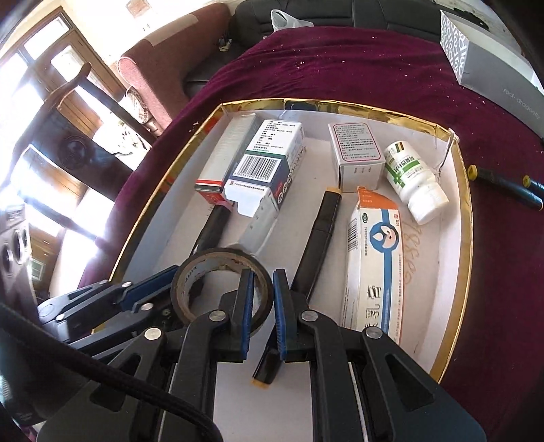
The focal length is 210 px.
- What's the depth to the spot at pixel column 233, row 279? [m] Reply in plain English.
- From the lens, the spot at pixel column 233, row 279 is about 0.151m away.
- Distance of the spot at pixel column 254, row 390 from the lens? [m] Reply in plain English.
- Looking through the camera, the spot at pixel column 254, row 390 is about 0.110m away.
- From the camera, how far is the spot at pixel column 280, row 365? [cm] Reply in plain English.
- Looking through the camera, the spot at pixel column 280, row 365 is about 11.1cm away.
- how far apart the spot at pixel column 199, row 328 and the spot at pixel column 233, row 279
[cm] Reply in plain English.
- A string stretched from the spot at pixel column 199, row 328 to the spot at pixel column 233, row 279 would measure 8.2cm.
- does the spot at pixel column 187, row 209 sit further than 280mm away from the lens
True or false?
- False.
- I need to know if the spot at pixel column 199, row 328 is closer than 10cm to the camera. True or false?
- True.
